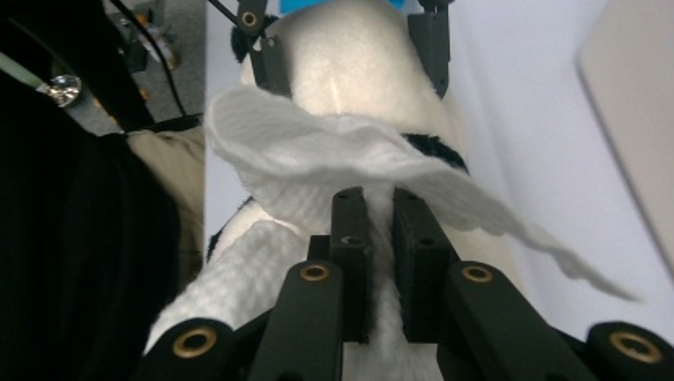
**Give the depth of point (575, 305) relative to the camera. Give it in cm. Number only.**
23

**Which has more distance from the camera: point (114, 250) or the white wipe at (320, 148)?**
point (114, 250)

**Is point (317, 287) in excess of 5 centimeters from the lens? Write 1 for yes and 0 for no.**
1

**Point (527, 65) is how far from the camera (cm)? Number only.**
31

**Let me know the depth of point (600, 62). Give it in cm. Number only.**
27

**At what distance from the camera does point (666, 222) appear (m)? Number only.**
0.23

